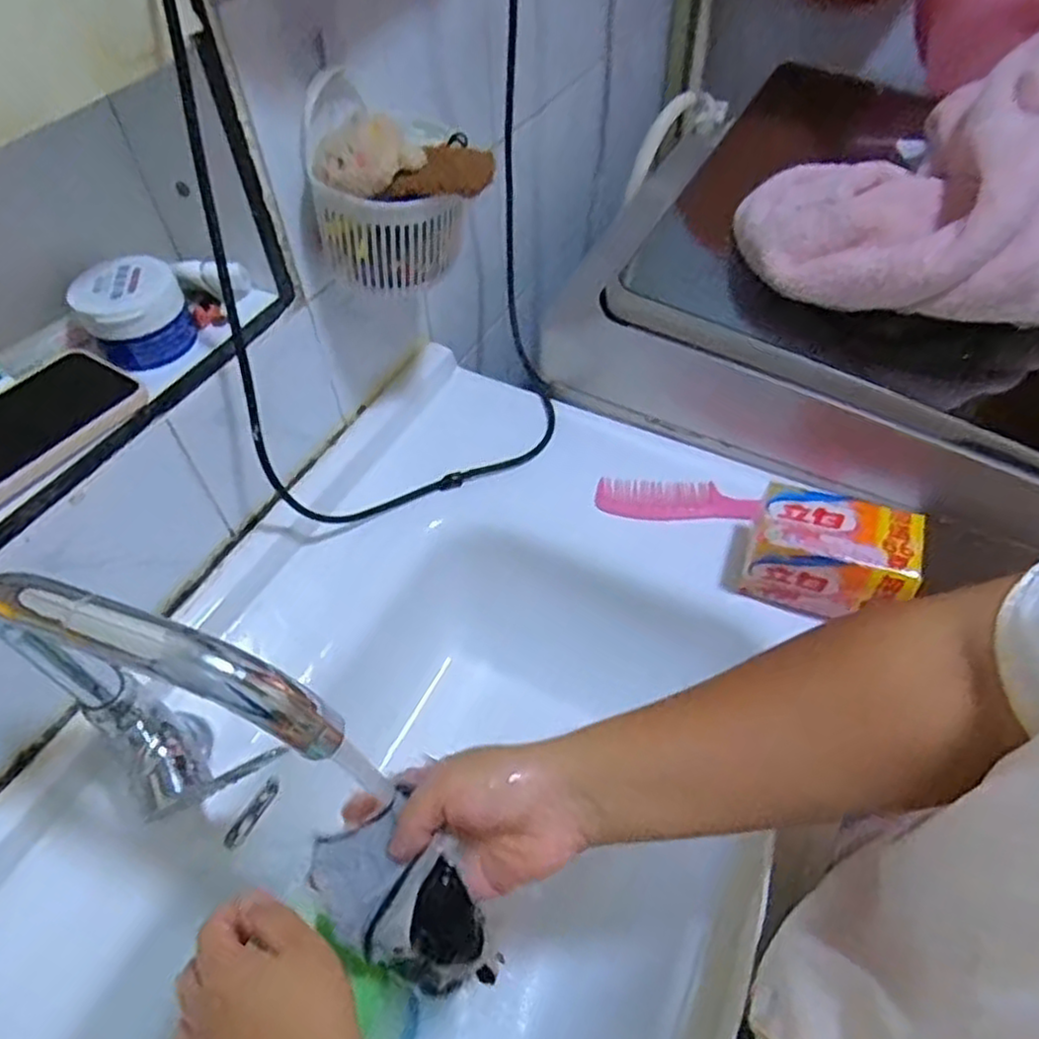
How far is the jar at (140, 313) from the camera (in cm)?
48.5
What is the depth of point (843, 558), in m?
0.516
